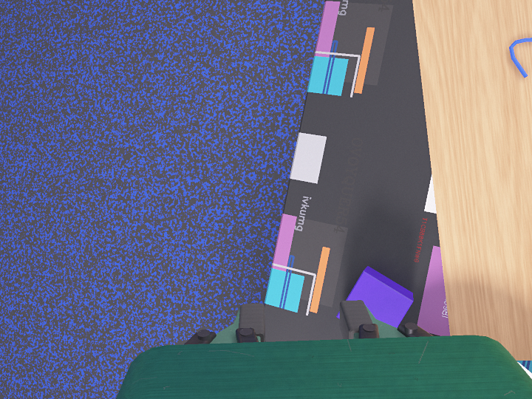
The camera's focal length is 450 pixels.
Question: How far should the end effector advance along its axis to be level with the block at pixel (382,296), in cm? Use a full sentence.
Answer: Along the gripper's pointing direction, the block at pixel (382,296) lies ahead of the fingertips by 21.9 cm.

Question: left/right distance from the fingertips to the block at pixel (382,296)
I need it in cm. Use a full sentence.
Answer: The side offset from the fingertips to the block at pixel (382,296) works out to 10.0 cm to the right.

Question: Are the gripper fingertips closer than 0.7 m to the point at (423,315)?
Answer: Yep.

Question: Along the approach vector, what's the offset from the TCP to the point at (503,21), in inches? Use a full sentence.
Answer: The forward offset of the point at (503,21) from the gripper's fingertips along the tool axis is 12.9 in.

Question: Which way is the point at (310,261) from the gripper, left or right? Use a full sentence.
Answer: Horizontally, the point at (310,261) is offset from the gripper to the right.

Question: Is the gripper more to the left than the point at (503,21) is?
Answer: Yep.

